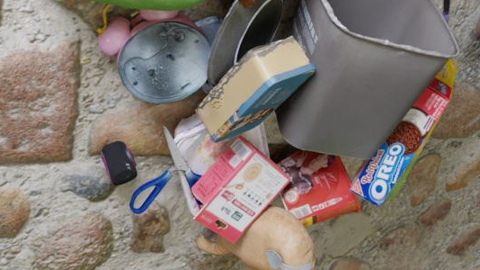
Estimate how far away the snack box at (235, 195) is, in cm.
118.5
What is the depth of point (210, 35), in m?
1.105
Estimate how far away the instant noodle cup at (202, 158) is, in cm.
121.1
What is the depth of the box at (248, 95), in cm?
106.5
